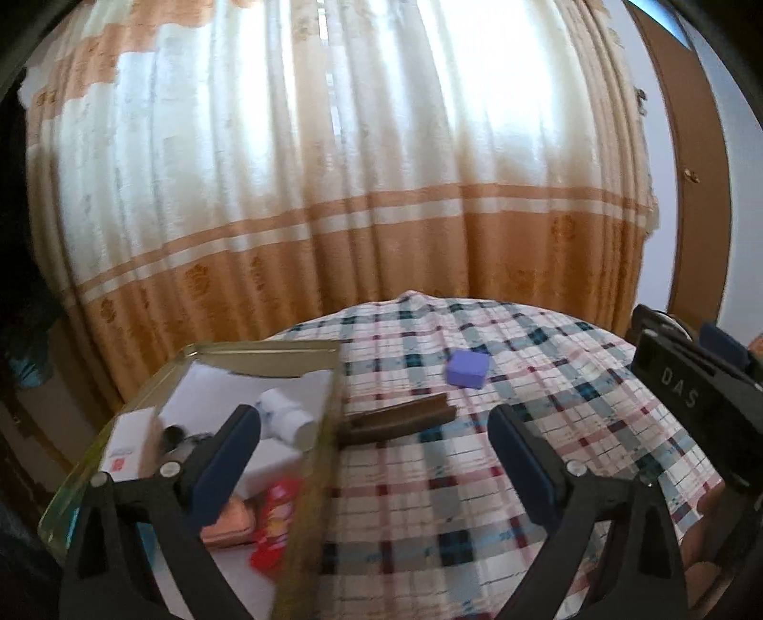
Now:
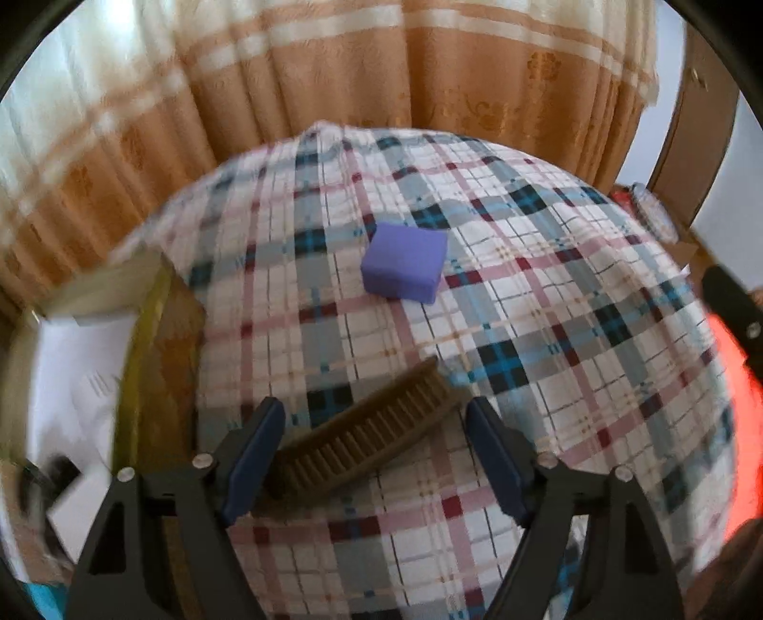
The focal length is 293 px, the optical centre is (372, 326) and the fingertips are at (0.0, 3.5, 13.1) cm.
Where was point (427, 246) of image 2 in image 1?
[478, 359]
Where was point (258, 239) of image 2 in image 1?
[381, 356]
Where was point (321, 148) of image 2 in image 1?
[413, 308]
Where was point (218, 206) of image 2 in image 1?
[348, 333]
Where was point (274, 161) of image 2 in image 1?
[384, 313]
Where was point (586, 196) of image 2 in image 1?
[577, 328]
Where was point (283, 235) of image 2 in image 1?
[396, 355]
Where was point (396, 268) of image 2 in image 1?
[462, 369]
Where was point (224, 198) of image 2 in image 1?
[352, 329]
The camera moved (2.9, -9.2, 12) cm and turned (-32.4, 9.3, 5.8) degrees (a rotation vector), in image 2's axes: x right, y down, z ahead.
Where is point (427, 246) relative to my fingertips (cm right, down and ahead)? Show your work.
Same point in image 1: (478, 359)
Lens distortion: too large to triangulate
Estimated depth ≈ 14.6 cm
Right of the camera ≈ 2.9 cm
Down from the camera ≈ -4.2 cm
Offset = (right, down, depth) − fingertips = (2.9, -4.2, 14.6) − (0.0, 3.5, 13.1) = (2.9, -7.7, 1.5) cm
Is that point where the fingertips would close? no
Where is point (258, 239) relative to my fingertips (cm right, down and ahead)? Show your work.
Same point in image 1: (381, 356)
Lens distortion: too large to triangulate
Estimated depth ≈ 18.4 cm
Right of the camera ≈ -7.9 cm
Down from the camera ≈ -6.0 cm
Offset = (right, down, depth) − fingertips = (-7.9, -6.0, 18.4) − (0.0, 3.5, 13.1) = (-7.9, -9.5, 5.3) cm
Is that point where the fingertips would close? no
